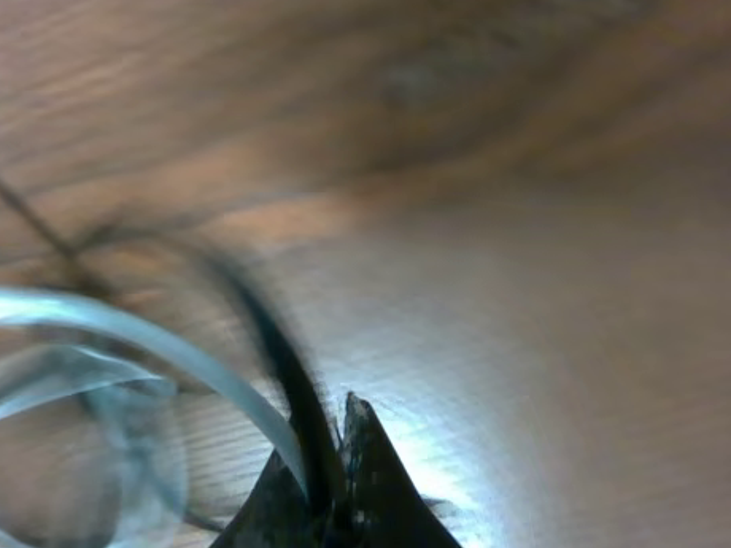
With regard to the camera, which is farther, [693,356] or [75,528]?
[75,528]

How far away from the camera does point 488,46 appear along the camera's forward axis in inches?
6.92

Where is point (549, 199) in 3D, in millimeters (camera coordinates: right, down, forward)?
(61, -25, 179)

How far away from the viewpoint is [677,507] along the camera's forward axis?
0.18 meters

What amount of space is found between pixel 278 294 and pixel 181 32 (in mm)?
103

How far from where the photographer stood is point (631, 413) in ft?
0.60

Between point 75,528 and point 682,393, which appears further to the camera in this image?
point 75,528

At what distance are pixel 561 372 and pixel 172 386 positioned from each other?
14.2cm

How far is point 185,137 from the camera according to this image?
0.19 meters

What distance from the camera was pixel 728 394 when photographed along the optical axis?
0.18 meters

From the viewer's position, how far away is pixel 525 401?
0.609 ft

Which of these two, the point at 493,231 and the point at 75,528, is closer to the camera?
the point at 493,231

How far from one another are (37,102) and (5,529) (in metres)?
0.18

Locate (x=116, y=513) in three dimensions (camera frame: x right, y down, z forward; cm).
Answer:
(-10.1, 9.7, 20.0)

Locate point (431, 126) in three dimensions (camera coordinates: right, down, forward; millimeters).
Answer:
(22, -51, 179)

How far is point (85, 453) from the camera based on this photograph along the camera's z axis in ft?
0.65

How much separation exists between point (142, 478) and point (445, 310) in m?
0.14

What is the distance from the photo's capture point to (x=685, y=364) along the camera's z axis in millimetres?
180

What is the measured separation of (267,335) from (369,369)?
0.04 metres

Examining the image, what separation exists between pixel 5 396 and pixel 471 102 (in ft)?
0.70

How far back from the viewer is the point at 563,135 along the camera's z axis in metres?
0.18
